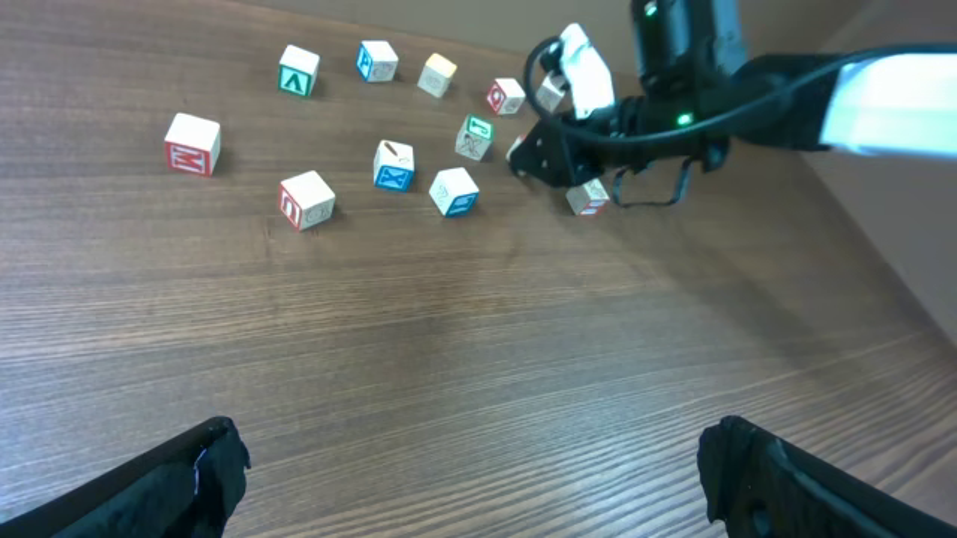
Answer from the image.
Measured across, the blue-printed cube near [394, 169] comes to 1.3 in.
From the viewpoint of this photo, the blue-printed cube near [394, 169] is 16.7 in away.
